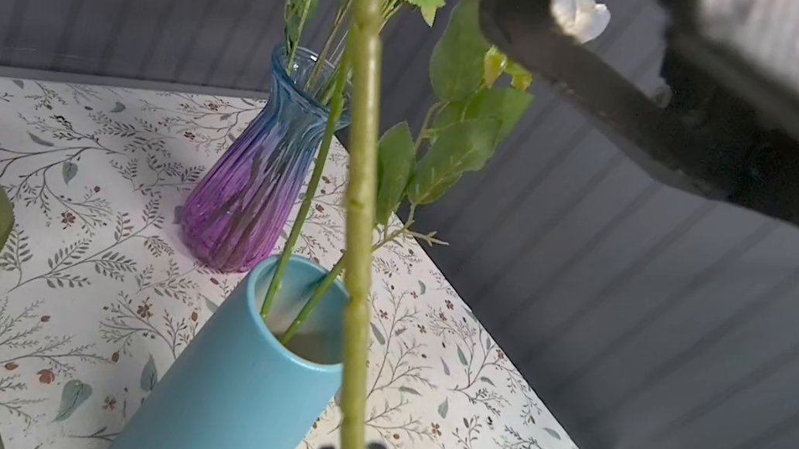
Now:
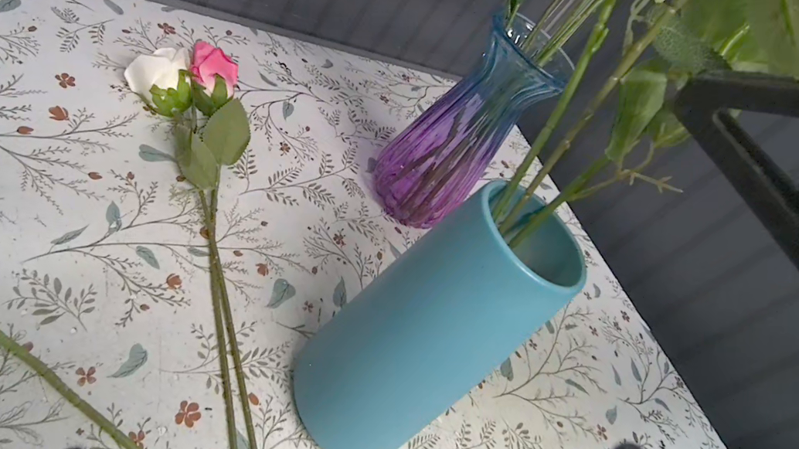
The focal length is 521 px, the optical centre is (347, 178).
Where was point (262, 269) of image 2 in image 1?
[46, 376]
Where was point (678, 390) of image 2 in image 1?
[500, 362]
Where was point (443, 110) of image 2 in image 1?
[245, 146]
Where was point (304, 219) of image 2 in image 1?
[99, 299]
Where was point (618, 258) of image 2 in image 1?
[440, 247]
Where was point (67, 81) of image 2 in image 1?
out of view
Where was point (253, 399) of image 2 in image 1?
out of view
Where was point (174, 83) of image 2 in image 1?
out of view
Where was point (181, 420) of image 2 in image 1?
out of view
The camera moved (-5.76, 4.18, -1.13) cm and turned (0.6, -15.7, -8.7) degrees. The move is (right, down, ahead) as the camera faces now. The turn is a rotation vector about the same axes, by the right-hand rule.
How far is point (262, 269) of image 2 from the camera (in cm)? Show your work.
Match in image 1: (46, 376)
Lens distortion: small, but non-square pixels can throw off triangulation
Depth by eye: about 44.8 cm
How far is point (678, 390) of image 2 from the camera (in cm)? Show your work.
Match in image 1: (500, 362)
Lens distortion: small, but non-square pixels can throw off triangulation
Depth by eye: about 66.7 cm
